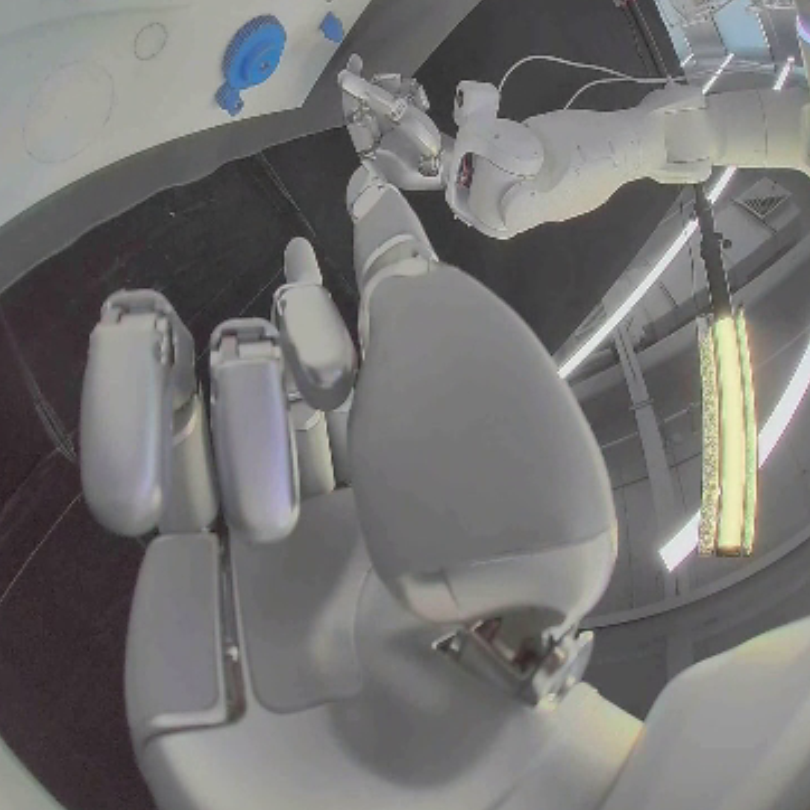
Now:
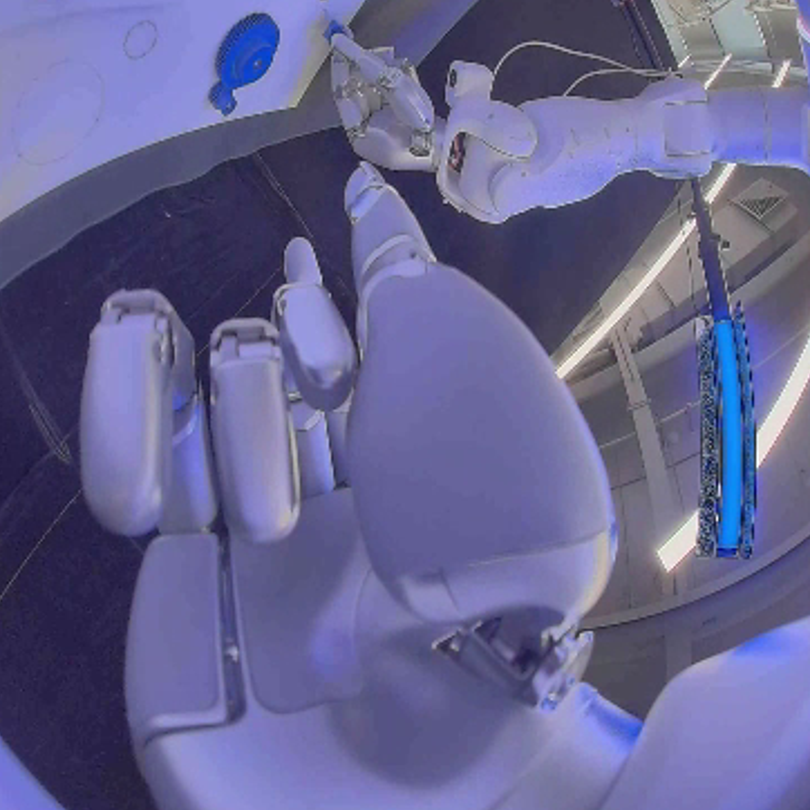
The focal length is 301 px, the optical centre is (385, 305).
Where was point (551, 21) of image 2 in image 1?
[553, 21]
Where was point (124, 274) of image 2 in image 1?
[129, 272]
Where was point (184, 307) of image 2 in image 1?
[187, 307]
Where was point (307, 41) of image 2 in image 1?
[313, 43]
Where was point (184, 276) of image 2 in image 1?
[188, 275]
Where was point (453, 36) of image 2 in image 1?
[456, 36]
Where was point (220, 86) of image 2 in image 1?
[227, 87]
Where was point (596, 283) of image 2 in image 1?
[598, 282]
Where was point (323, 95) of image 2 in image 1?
[328, 96]
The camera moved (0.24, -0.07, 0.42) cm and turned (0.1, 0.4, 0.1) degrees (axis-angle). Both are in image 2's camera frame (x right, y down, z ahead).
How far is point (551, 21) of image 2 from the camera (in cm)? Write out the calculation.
In image 1: (553, 21)
Lens distortion: too large to triangulate
Estimated depth ≈ 56.8 cm
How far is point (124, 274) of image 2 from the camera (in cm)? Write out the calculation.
In image 1: (129, 272)
Lens distortion: too large to triangulate
Estimated depth ≈ 54.0 cm
